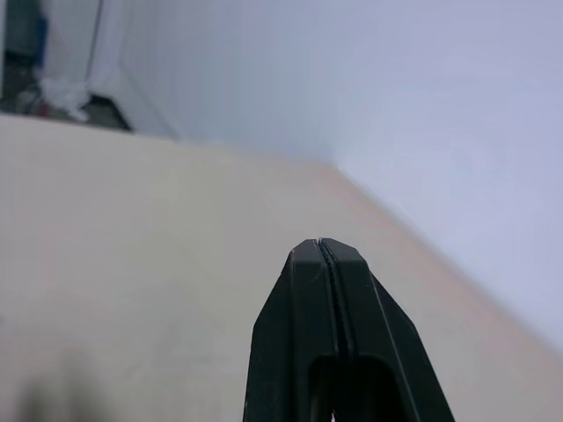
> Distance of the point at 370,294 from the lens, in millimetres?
around 69 mm
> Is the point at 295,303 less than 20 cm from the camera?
yes
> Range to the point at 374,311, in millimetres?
around 66 mm
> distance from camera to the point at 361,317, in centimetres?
around 6.5 cm
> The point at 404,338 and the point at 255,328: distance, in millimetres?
around 28 mm
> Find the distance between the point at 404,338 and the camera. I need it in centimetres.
around 6.4 cm
